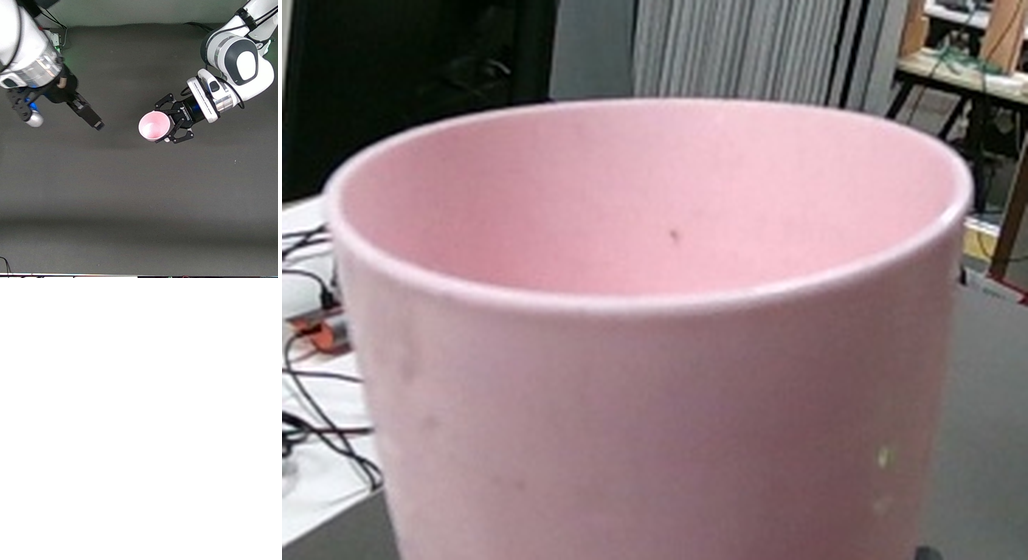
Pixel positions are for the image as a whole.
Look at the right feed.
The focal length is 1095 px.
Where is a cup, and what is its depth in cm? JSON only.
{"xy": [641, 451], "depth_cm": 9.1}
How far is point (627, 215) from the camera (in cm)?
14.4
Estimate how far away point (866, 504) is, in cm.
10.6
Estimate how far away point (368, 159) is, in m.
0.115
